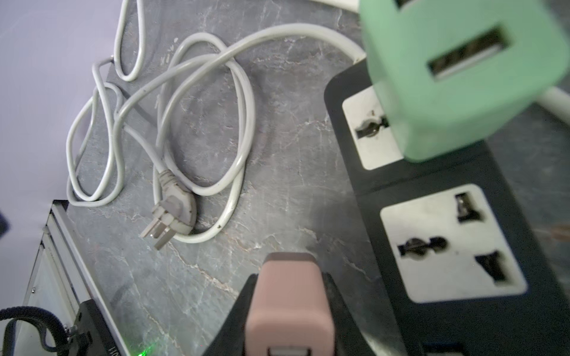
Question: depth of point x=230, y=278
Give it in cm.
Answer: 15.7 cm

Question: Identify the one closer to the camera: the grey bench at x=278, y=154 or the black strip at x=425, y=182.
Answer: the black strip

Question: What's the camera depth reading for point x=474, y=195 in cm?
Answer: 7.1 cm

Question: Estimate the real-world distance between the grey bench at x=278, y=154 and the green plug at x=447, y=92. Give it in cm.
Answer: 11.5 cm

